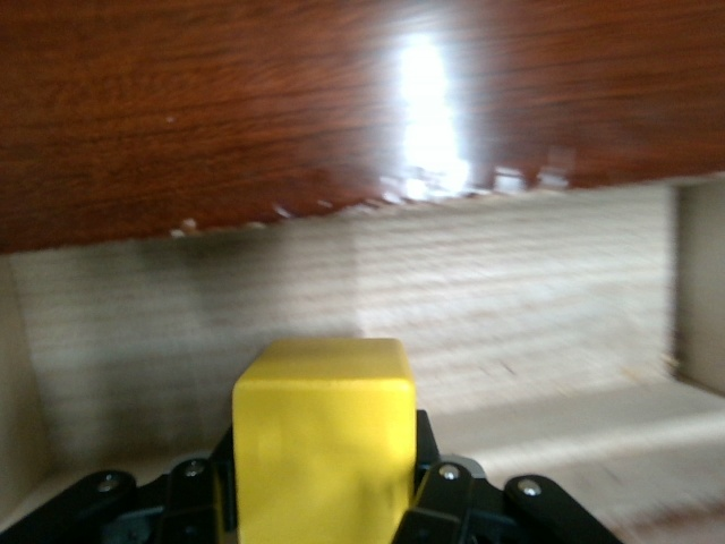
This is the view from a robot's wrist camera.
How far does the camera sit from pixel (265, 232)? Reply in plain English.
Answer:
0.19 m or so.
Compute the depth of the pale wood drawer floor seen at (510, 329) in camera coordinates. Reply in plain English.
Answer:
I'd estimate 0.21 m.
What is the distance between the camera and pixel (312, 144)? Reply in plain English.
Answer:
That's 0.10 m.
Can you tell how far pixel (236, 413) is from the camera? Reply in plain English.
Answer:
About 0.12 m.
Need the farther of the yellow block seen at (323, 438) and pixel (636, 359) from the camera. Reply in plain English.
Answer:
I'd go with pixel (636, 359).
How far is the yellow block seen at (323, 438) away from the pale wood drawer floor seen at (510, 329)? Reply in plain English.
Answer:
It comes to 0.13 m.
